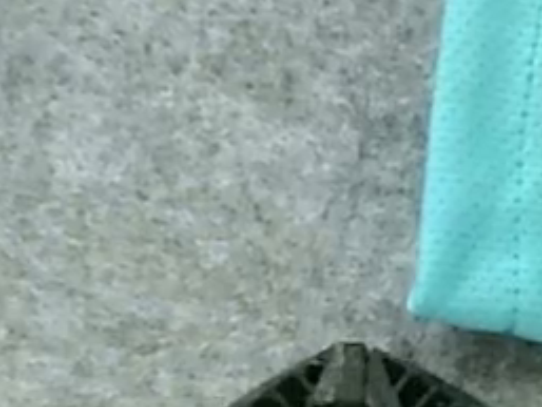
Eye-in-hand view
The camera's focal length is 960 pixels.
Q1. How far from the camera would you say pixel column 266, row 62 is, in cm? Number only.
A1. 13.3

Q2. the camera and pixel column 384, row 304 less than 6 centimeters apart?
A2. no

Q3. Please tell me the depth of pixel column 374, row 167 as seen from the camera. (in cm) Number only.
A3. 13.0

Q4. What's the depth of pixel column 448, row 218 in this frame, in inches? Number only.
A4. 4.6

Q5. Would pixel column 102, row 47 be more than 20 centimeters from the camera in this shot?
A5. no

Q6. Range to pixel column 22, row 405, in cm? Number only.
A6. 14.5

